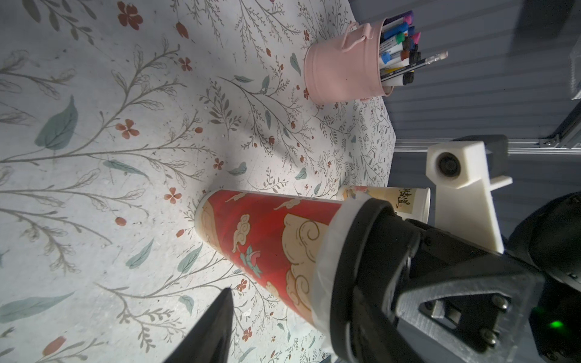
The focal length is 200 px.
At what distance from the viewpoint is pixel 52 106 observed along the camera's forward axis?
13.0 cm

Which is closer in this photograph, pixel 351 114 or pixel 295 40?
pixel 295 40

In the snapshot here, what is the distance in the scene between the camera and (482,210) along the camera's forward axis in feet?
0.473

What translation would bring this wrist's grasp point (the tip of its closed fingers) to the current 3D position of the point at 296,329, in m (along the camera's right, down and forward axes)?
(0.013, 0.210, 0.286)

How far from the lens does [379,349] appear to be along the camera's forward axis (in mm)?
65

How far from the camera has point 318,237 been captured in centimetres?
11.5

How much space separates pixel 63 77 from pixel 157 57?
63mm

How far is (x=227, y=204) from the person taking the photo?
0.182 meters

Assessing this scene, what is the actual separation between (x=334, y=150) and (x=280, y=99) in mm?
181

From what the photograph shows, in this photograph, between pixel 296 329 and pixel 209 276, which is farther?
pixel 296 329

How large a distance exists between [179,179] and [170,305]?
116 millimetres

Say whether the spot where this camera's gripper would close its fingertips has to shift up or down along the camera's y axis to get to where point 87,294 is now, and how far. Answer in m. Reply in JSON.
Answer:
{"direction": "down", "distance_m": 0.029}

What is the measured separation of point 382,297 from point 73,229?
0.202m

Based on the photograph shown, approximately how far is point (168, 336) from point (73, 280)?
10.1cm

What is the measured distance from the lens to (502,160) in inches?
5.54

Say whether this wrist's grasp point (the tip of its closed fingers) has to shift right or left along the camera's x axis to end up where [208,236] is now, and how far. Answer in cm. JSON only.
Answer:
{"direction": "left", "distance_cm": 7.6}

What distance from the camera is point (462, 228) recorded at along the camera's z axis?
0.157 metres

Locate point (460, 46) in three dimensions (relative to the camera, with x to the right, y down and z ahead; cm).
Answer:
(36.7, -27.3, 43.8)

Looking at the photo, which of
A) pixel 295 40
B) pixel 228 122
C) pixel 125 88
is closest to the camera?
pixel 125 88

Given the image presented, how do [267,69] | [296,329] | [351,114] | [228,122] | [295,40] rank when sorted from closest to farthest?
[228,122], [267,69], [295,40], [296,329], [351,114]

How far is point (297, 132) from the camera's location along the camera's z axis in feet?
1.076

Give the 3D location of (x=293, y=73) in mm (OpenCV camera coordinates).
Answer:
(7, -151, 306)

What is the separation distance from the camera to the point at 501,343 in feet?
0.352

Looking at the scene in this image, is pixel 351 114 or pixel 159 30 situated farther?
pixel 351 114

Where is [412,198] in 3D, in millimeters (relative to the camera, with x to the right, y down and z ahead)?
(220, 28, 363)

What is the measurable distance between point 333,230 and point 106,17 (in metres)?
0.207

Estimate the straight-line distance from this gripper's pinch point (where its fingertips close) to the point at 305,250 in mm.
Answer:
26
